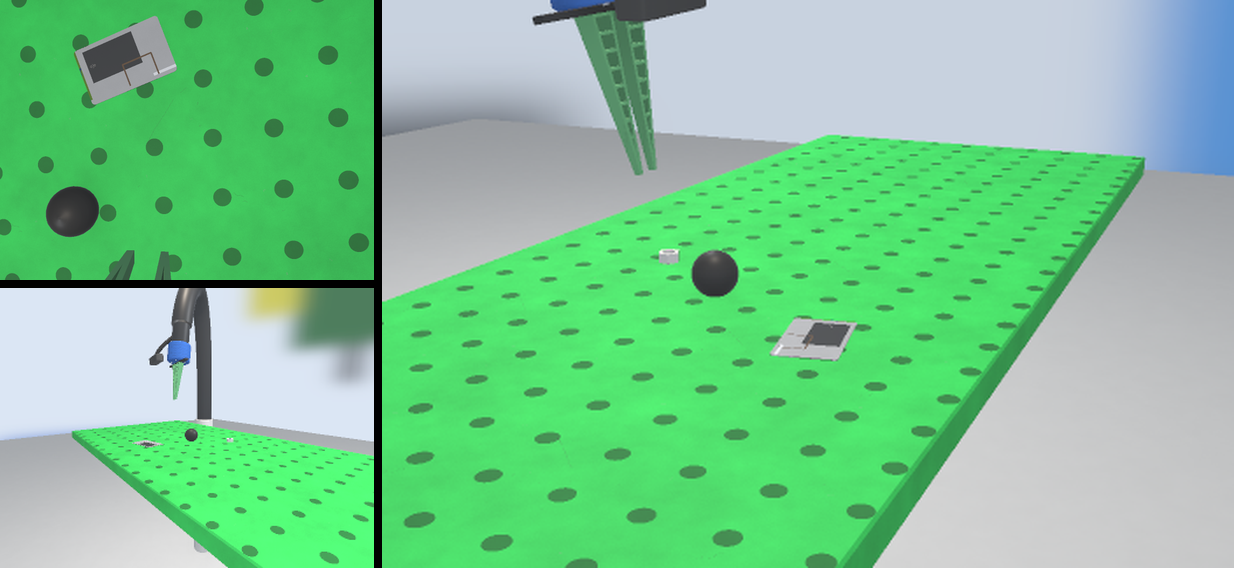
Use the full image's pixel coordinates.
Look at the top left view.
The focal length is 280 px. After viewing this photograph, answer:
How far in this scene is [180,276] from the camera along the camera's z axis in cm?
25.6

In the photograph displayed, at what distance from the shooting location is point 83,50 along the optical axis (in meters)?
0.262

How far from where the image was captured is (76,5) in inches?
10.35

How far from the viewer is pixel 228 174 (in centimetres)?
24.9

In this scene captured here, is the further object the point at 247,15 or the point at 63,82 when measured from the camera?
the point at 63,82

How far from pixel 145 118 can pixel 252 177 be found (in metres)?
0.110

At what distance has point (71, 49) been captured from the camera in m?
0.264

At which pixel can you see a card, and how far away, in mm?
[125,60], 258 mm

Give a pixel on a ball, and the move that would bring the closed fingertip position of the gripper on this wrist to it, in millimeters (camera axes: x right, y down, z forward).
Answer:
(72,211), offset (-74, 6, 101)

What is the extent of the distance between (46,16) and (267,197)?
0.869ft

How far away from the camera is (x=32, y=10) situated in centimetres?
26.8

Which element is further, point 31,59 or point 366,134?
point 31,59

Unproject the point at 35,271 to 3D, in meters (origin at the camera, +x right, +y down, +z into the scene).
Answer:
(-0.147, 0.128, 0.272)

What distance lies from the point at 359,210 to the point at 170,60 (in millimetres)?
209

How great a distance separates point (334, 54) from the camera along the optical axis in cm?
23.8

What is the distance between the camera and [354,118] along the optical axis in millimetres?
237

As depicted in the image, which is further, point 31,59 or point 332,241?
point 31,59

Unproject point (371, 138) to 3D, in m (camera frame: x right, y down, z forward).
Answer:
(0.155, -0.001, 0.236)

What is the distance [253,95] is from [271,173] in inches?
2.75
